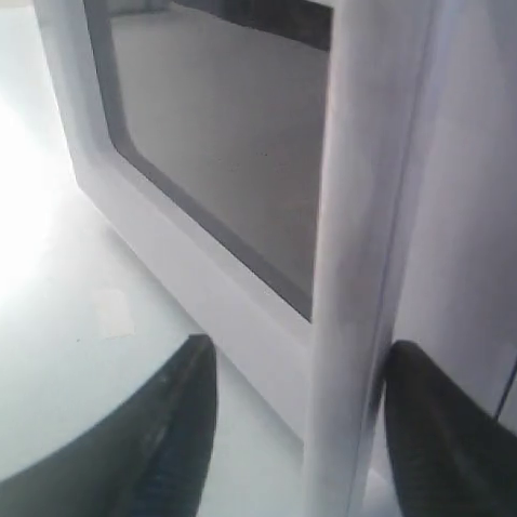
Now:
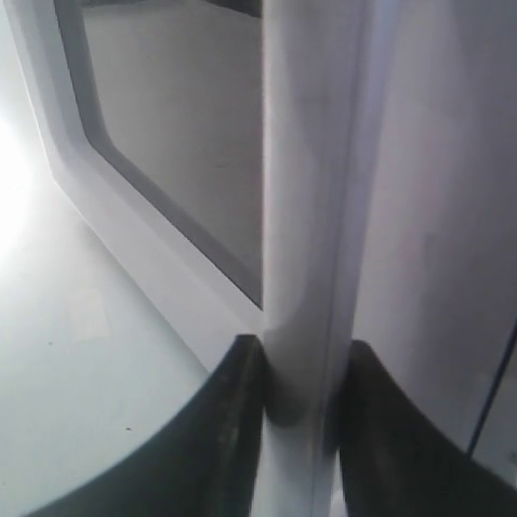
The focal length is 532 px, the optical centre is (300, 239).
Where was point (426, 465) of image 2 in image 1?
on the gripper
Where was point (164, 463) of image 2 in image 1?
on the gripper
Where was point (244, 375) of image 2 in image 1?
on the gripper
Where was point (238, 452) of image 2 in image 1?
on the gripper
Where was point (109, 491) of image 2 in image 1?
on the gripper
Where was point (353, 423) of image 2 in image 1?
on the gripper
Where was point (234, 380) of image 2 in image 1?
on the gripper
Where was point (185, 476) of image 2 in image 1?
on the gripper
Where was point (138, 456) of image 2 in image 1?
on the gripper
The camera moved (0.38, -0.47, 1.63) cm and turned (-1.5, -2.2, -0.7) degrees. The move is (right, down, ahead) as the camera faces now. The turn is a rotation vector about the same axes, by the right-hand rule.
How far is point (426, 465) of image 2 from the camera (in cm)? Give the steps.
In image 1: it moves with the camera, so can't triangulate
Depth ≈ 7.2 cm
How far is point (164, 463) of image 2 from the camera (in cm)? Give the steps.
In image 1: it moves with the camera, so can't triangulate
Depth ≈ 7.0 cm
